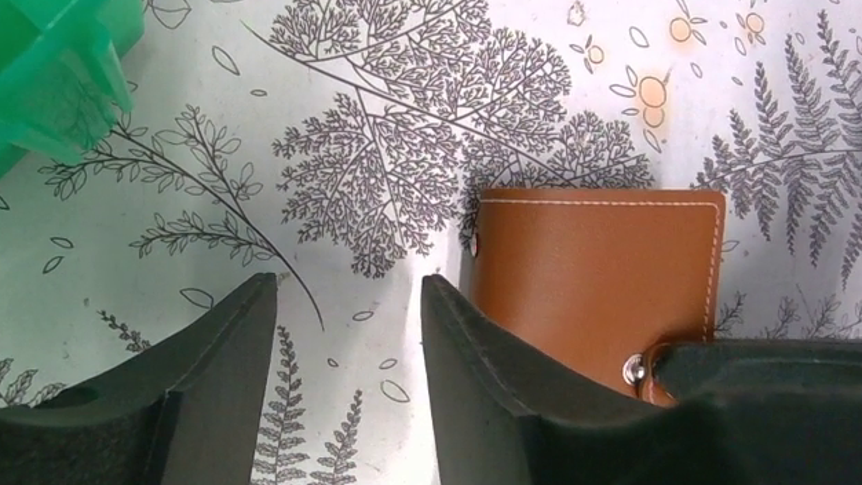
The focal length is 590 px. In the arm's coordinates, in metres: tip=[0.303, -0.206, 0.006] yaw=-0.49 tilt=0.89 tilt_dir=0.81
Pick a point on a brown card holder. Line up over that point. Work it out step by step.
Brown card holder: pixel (595, 281)
Where the gripper would land: (338, 281)
Offset right in the image ≈ 0.071 m
Offset up in the image ≈ -0.002 m
Image right, in the arm's axes = (cos(yaw), sin(yaw)) = (cos(-0.49), sin(-0.49)) = (0.882, -0.471)
Image up, in the arm's axes = (-sin(yaw), cos(yaw)) = (0.471, 0.882)
Move = offset right × image right + offset up × image up = 0.071 × (0.882, -0.471) + (-0.002) × (0.471, 0.882) = (0.062, -0.035) m
New position = tip + move = (0.303, -0.206) + (0.062, -0.035) = (0.365, -0.241) m
Length of the move = √(0.062² + (-0.035)²) = 0.071 m
Lined up before moving (within 0.02 m)? 0.071 ≥ 0.02, so no
